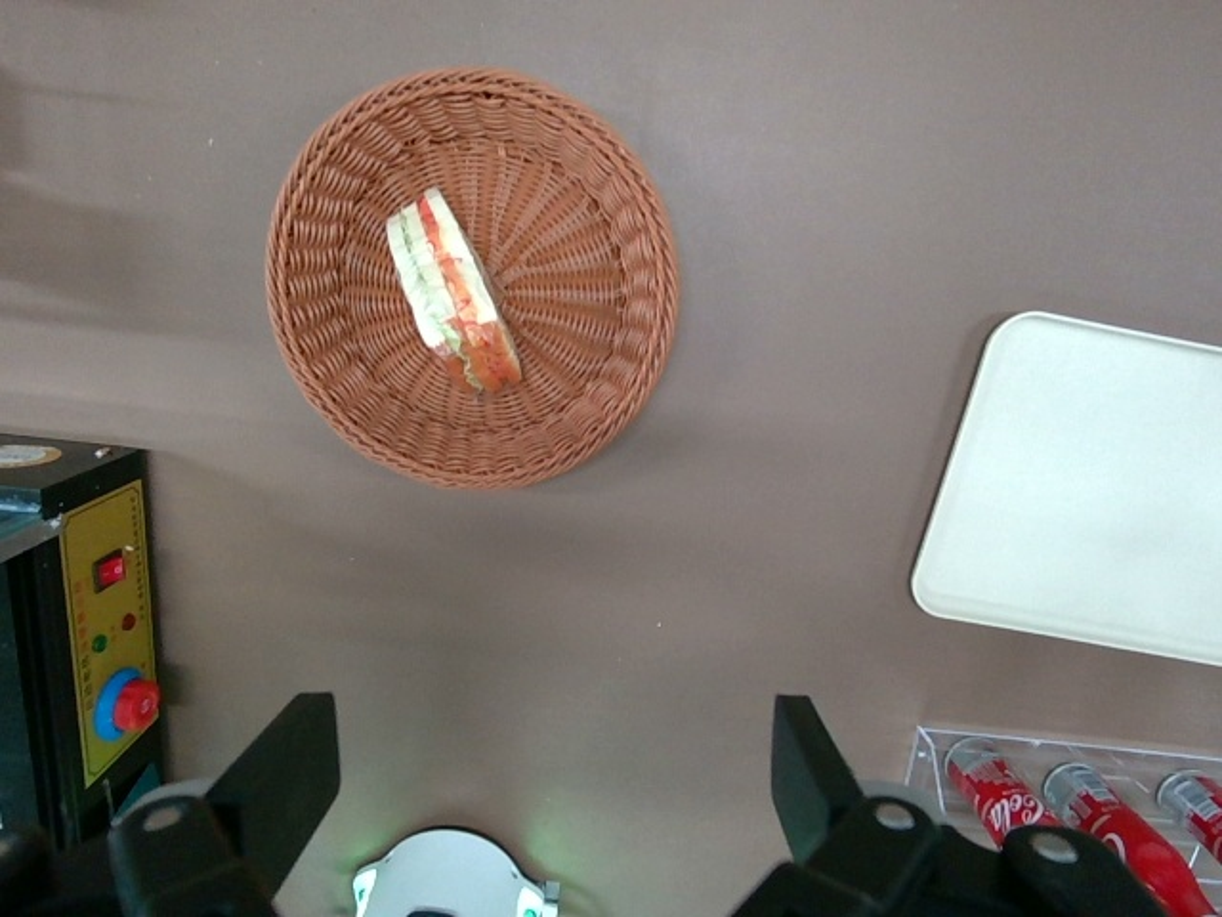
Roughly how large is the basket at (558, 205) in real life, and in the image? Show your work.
True span ~ 28.8 cm
Edge pixels: (471, 69), (471, 486)
Apparent span = 486 - 69 = 417 px
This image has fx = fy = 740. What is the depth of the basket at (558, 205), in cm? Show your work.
Depth = focal length * true span / apparent span = 740 * 28.8 / 417 = 51.1 cm
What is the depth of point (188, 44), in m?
0.54
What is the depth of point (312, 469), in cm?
62.2
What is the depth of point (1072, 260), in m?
0.57
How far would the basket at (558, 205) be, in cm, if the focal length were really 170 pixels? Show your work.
Depth = focal length * true span / apparent span = 170 * 28.8 / 417 = 11.7 cm
